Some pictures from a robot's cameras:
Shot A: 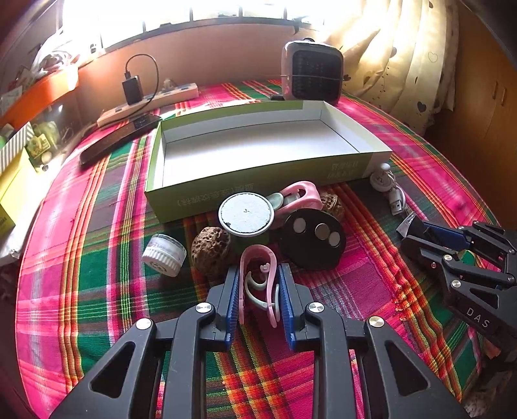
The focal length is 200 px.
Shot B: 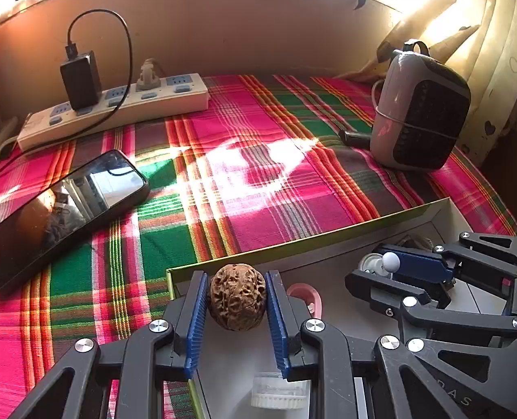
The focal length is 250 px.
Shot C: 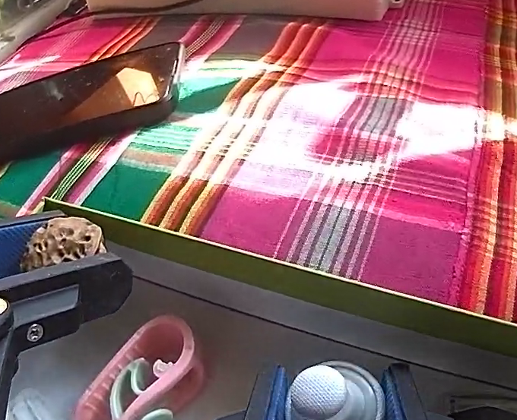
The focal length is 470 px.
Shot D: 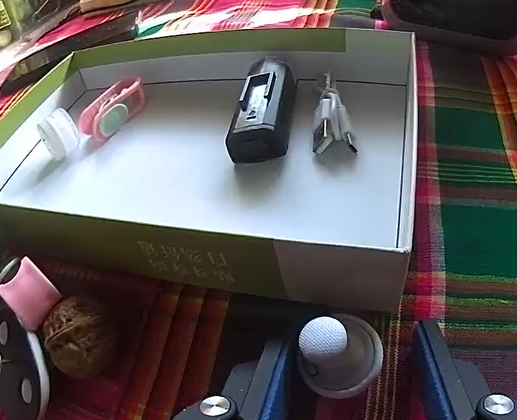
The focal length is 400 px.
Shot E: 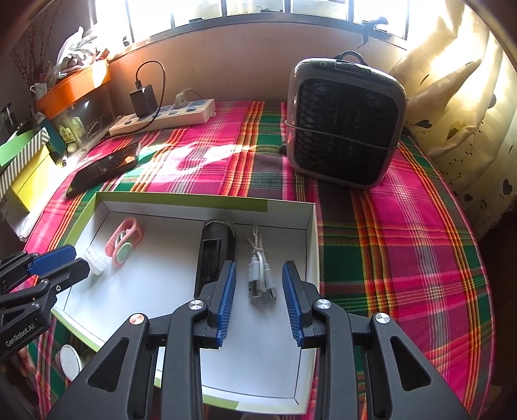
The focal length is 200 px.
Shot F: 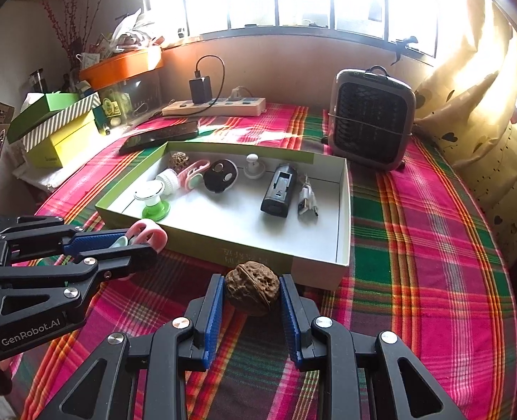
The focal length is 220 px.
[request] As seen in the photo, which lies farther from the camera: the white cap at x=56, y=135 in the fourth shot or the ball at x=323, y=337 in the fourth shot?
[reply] the white cap
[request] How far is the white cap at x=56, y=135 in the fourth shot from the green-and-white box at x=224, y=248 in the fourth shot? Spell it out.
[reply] six inches
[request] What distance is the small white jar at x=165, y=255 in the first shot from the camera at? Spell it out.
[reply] four inches
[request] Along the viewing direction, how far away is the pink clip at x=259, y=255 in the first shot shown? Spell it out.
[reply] five inches
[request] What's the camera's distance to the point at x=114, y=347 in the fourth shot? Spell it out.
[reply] five inches
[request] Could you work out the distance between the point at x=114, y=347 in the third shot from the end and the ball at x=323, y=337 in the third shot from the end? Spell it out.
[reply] three inches
